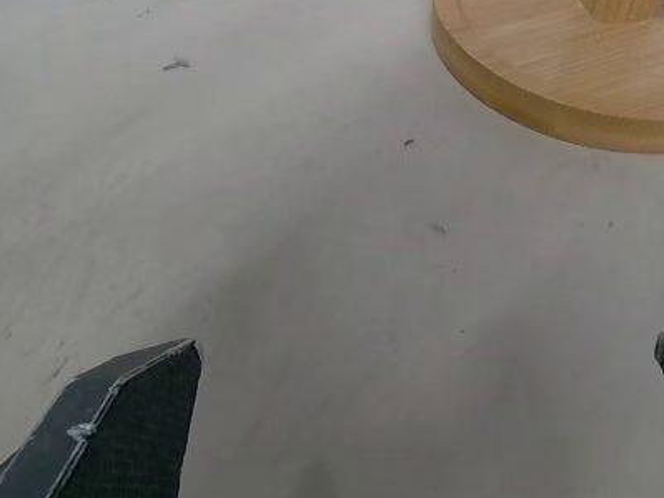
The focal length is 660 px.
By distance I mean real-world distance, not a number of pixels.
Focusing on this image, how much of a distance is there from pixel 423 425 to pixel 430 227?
0.06m

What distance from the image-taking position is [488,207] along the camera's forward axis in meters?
0.18

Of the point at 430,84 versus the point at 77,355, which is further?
the point at 430,84

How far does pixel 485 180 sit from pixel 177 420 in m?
0.12

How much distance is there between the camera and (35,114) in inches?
8.12

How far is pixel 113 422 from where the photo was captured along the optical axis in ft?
0.23

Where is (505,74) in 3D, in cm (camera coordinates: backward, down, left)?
(-20.1, -5.3, -5.3)

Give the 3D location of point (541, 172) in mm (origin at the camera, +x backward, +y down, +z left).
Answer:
(-185, -22, -60)

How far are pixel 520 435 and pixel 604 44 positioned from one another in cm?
13.7

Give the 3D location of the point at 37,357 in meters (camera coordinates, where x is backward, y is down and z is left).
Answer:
(-0.154, 0.025, 0.068)

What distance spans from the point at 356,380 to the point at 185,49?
0.14 metres

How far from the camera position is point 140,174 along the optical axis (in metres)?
0.19

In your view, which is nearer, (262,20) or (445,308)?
(445,308)

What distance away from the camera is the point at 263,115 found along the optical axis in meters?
0.20

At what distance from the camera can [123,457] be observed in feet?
0.24

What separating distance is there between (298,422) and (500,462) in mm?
43

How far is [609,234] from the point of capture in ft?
0.56

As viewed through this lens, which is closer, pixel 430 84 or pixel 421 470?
pixel 421 470

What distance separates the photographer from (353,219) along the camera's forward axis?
17.6cm

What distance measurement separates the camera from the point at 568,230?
17.2cm
